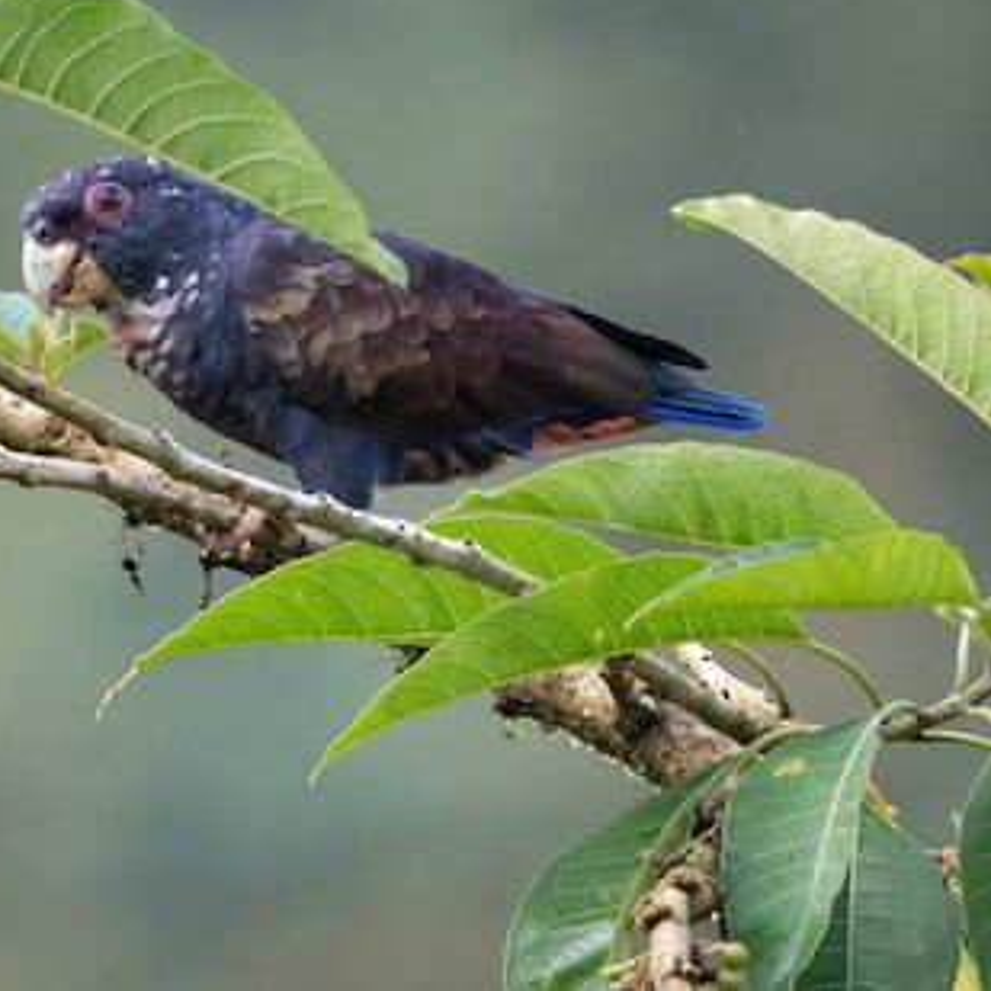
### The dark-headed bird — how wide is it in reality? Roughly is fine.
approx. 0.1 m

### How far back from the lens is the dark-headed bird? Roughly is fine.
approx. 1.3 m

